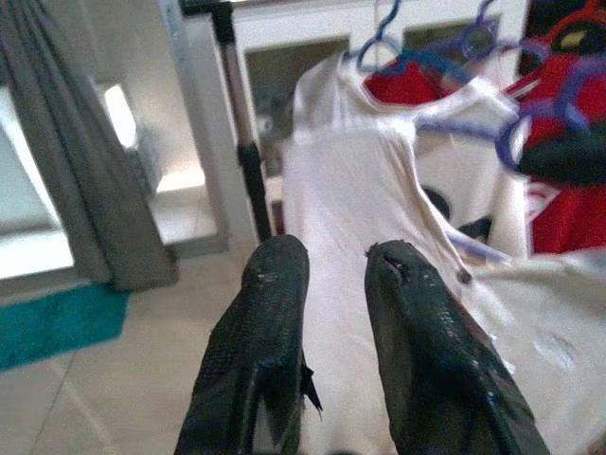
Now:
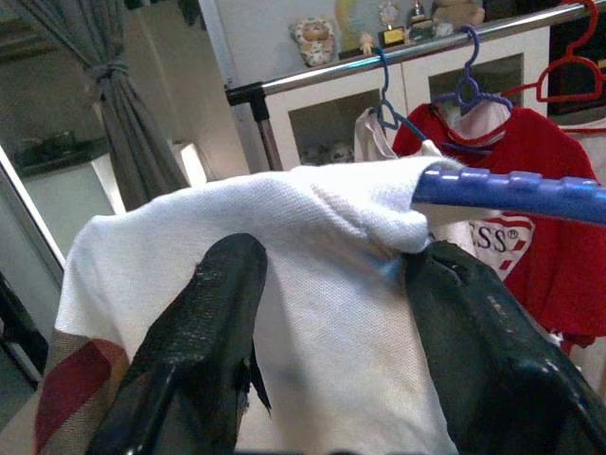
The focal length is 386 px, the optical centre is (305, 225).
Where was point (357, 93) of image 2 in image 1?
[322, 37]
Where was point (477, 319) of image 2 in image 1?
on the gripper
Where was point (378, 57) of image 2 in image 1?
out of view
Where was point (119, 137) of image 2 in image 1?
[24, 65]
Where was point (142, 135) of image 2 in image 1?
[56, 65]
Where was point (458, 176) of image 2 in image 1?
moved
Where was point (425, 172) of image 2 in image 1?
moved
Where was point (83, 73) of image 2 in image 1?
out of view
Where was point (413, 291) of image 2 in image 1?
on the gripper
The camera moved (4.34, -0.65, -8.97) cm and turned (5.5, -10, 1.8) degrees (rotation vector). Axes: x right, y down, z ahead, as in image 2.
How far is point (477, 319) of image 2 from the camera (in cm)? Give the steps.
Same point in image 1: it moves with the camera, so can't triangulate
Depth by eye ≈ 6.5 cm
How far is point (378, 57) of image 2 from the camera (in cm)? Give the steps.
Same point in image 1: out of view, so can't triangulate
Depth by eye ≈ 46.9 cm
